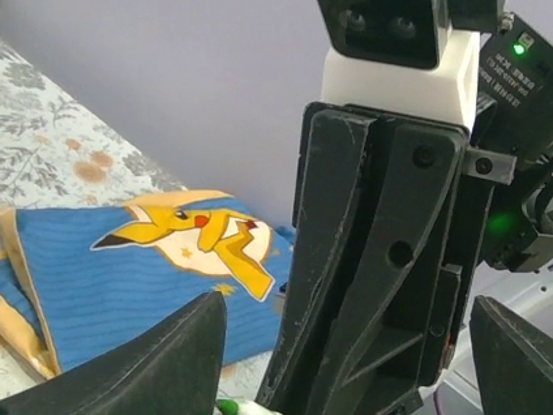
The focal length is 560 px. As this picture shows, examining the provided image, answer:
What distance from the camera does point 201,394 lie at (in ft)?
0.417

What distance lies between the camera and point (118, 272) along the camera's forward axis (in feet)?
2.002

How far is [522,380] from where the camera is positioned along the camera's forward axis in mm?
98

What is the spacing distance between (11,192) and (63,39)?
14.00 inches

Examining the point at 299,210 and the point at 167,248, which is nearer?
the point at 299,210

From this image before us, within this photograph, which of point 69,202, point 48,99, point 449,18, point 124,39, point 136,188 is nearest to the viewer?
point 449,18

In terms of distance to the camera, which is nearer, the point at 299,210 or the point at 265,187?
the point at 299,210

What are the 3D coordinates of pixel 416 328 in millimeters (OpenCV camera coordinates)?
(52, 44, 200)

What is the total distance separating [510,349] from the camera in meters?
0.106

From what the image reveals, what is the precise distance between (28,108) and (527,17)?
643 millimetres

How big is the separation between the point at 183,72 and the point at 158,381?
2.630 ft

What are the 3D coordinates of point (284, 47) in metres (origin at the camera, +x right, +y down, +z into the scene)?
(0.015, -0.219, 0.791)

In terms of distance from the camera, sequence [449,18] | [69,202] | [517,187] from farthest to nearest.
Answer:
1. [69,202]
2. [517,187]
3. [449,18]

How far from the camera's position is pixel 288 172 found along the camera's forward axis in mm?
851

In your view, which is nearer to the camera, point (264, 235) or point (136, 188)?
point (136, 188)

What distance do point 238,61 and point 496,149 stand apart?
0.621 meters

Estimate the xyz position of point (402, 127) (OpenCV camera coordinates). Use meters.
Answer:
(0.041, -0.026, 0.181)

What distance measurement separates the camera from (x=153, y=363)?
99mm

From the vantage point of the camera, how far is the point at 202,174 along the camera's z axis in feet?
2.964

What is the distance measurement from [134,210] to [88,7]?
0.371 meters

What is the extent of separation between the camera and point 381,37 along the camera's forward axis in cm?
19.0

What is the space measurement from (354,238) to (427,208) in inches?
1.05

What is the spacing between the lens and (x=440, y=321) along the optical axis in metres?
0.202
